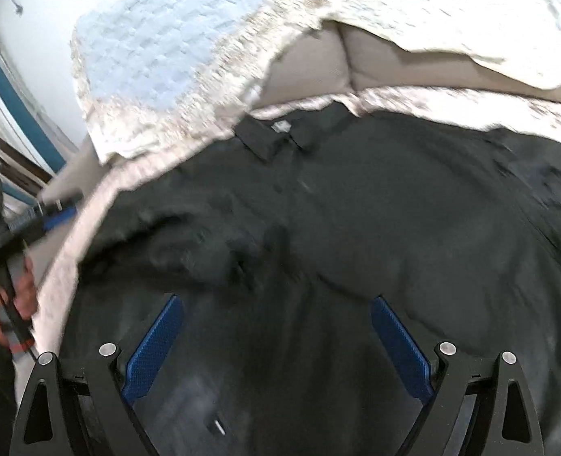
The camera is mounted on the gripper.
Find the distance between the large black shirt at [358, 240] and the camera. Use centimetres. Looks like 22.7 centimetres.
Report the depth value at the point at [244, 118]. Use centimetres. The camera is 43.8 centimetres from the point at [244, 118].
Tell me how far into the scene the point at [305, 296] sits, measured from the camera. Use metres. Approximately 0.215 metres.
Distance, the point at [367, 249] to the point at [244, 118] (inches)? They're about 13.7 inches apart.
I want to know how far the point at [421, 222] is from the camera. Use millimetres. It's about 212 millimetres away.
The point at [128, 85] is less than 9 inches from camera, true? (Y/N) N
